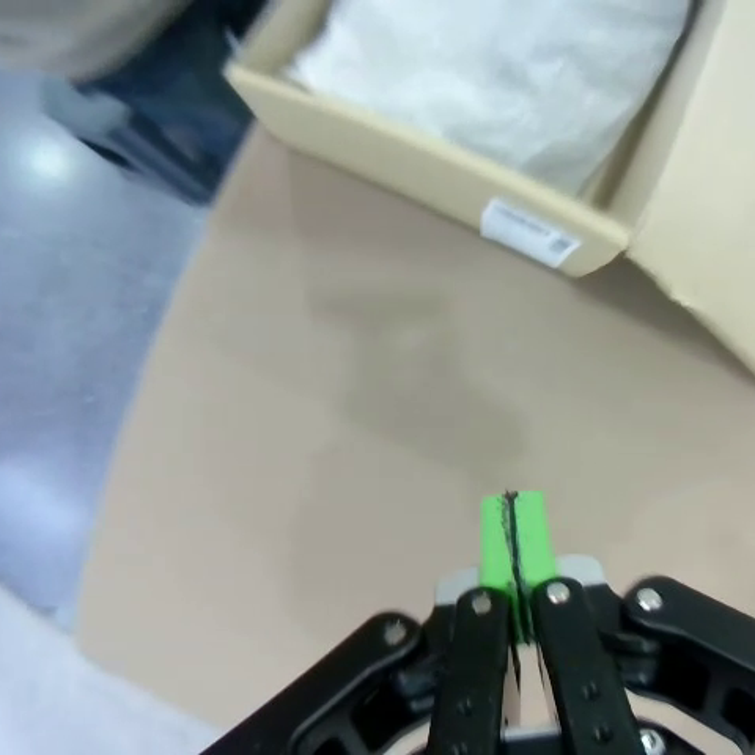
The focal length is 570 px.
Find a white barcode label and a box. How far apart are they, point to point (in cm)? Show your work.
White barcode label: at (540, 232), depth ≈ 27.6 cm
Box: at (749, 189), depth ≈ 27.8 cm
Gap in the image plane ≈ 13.2 cm
Depth gap = 27.8 − 27.6 = 0.2 cm
Straight-line distance = √(gap in the image plane² + depth gap²) = √(13.2² + 0.2²) = 13.2 cm
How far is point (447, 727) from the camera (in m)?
0.078
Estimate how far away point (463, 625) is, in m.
0.103
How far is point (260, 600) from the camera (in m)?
0.381
